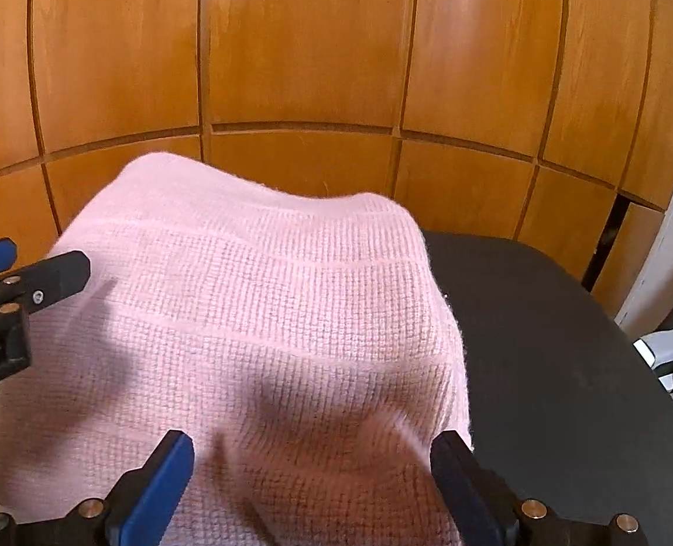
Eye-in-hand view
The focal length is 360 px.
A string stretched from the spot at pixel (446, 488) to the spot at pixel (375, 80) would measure 24.1 inches.
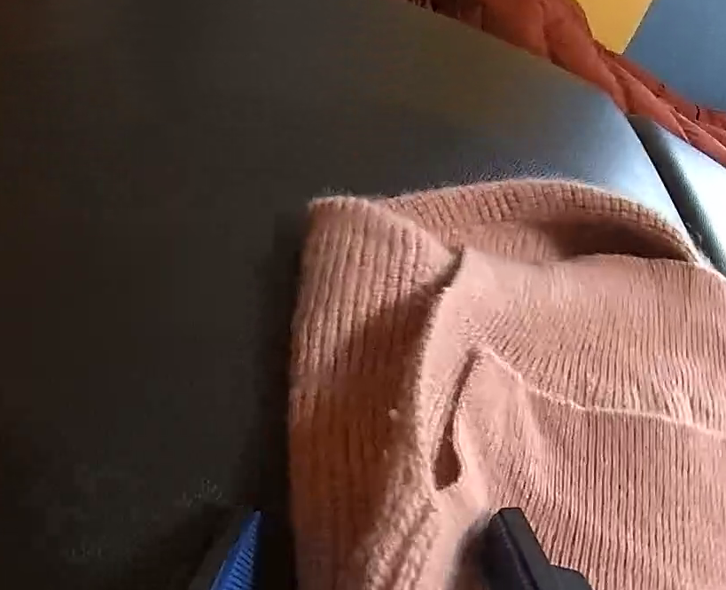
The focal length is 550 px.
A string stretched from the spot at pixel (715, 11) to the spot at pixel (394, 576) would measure 43.1 inches.
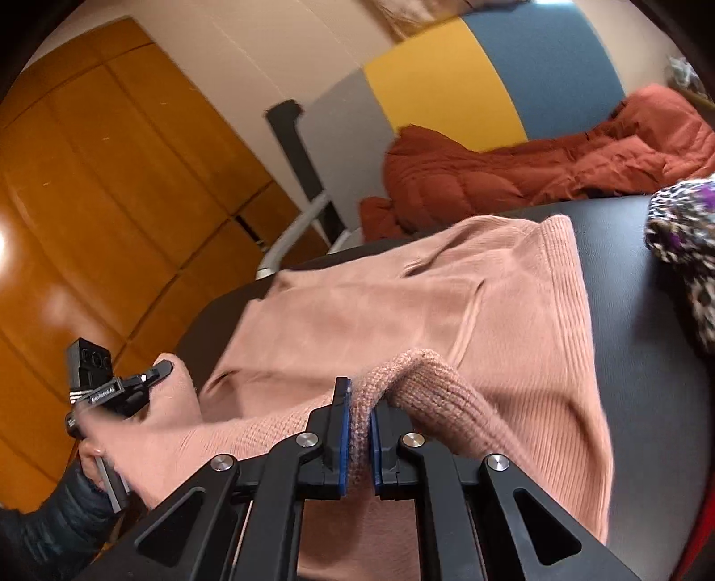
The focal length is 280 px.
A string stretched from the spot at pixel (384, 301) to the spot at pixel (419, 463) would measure 7.3 inches.
